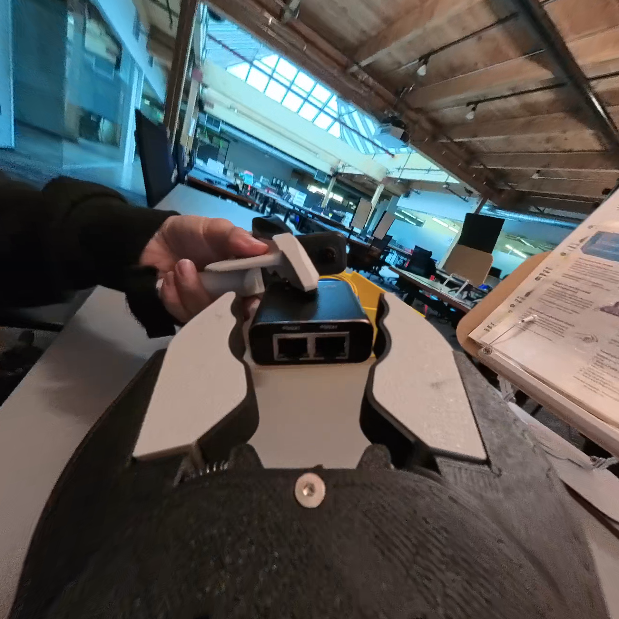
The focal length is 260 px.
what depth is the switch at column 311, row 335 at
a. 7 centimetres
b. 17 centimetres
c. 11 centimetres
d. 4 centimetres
c. 11 centimetres
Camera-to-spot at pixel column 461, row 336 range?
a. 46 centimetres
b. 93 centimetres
a. 46 centimetres
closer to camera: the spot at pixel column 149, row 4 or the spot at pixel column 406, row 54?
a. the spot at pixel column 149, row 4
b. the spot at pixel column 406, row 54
b. the spot at pixel column 406, row 54
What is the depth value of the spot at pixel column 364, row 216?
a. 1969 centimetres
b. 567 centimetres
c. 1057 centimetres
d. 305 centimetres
d. 305 centimetres
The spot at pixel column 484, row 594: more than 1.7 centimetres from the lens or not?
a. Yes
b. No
a. Yes
